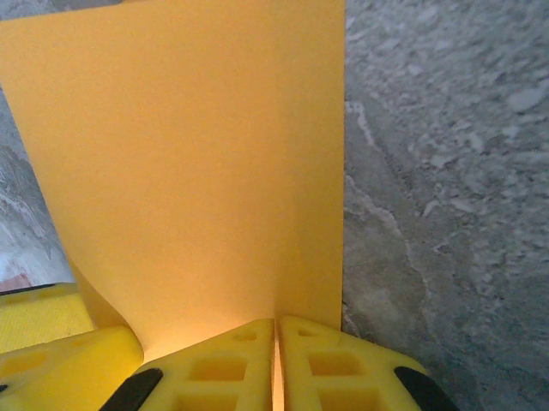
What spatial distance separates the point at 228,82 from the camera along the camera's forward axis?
71mm

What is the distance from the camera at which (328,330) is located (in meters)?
0.079

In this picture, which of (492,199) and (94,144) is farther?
(94,144)

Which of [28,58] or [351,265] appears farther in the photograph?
[28,58]

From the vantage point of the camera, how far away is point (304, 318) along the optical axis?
3.37 inches

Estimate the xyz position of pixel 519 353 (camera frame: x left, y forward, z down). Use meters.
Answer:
(-0.043, 0.058, 0.026)

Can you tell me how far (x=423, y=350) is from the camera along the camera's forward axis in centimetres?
7.0

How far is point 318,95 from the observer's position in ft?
0.204

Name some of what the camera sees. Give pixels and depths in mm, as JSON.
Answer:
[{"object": "paper", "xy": [198, 154], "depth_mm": 83}]

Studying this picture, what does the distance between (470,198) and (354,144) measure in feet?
0.070

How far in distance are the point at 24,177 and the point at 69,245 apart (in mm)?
71

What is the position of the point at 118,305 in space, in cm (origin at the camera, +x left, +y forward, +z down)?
(6.2, 13.1, 3.9)

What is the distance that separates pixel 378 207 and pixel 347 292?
23mm

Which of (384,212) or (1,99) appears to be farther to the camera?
(1,99)

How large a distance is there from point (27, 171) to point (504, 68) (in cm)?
19.9

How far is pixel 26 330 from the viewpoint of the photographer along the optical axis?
134 millimetres

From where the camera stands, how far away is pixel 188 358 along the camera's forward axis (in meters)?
0.068

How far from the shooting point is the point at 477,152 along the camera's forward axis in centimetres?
5.1
